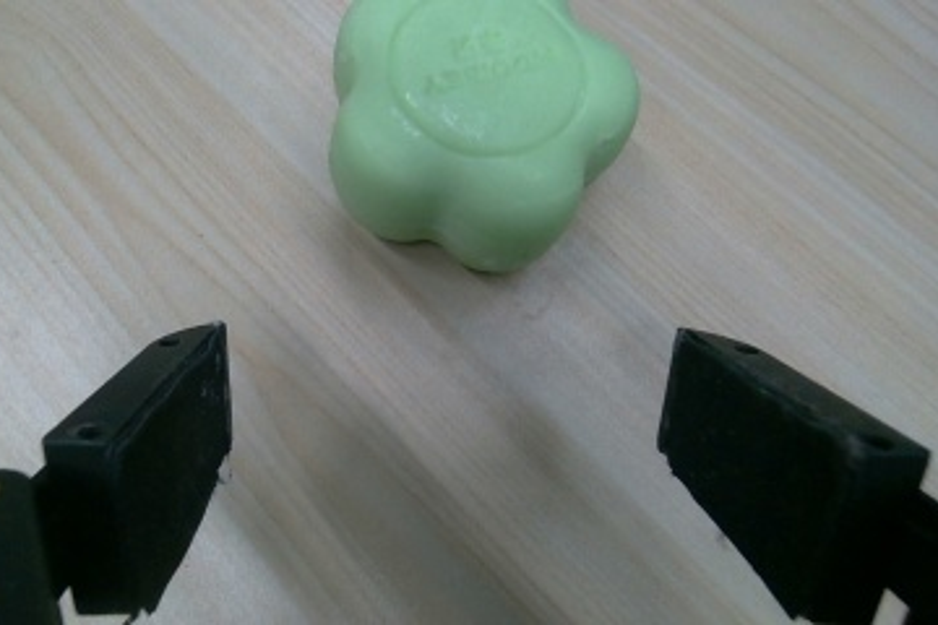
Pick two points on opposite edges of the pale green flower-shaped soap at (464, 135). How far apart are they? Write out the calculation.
Physical span ≈ 5.8 cm
Opposite edges: (334, 135), (626, 135)
Apparent span = 626 - 334 = 292 px
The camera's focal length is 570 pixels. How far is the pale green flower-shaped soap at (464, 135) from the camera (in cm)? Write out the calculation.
Depth = focal length × physical span / apparent span = 570 × 5.8 / 292 = 11.3 cm
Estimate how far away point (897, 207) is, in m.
0.145
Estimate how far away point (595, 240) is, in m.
0.140
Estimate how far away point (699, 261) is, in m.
0.140
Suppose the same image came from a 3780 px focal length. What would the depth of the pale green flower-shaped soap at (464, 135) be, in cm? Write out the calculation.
Depth = focal length × physical span / apparent span = 3780 × 5.8 / 292 = 75.1 cm
